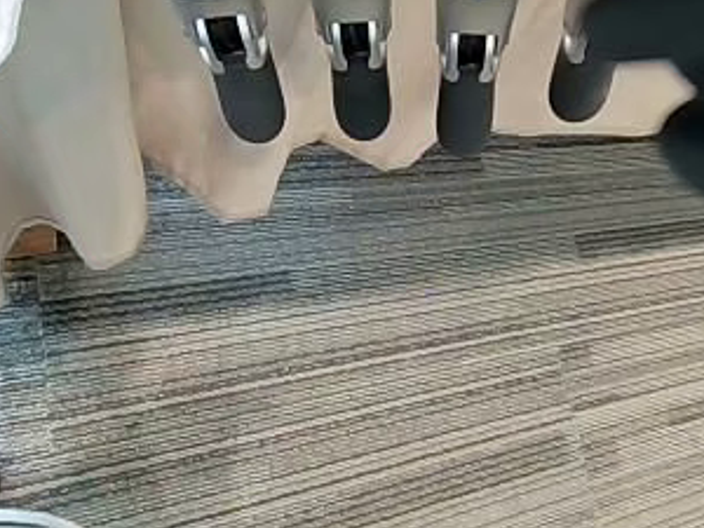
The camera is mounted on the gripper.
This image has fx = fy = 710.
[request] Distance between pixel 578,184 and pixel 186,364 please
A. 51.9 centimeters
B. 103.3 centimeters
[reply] A
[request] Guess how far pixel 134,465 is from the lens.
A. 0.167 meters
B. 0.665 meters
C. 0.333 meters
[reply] B
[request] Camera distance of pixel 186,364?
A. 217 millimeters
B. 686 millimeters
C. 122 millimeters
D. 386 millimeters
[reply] B
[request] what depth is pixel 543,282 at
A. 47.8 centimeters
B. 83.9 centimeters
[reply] B
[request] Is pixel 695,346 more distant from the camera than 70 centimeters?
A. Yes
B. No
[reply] A
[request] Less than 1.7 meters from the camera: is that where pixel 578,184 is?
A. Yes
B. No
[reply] A
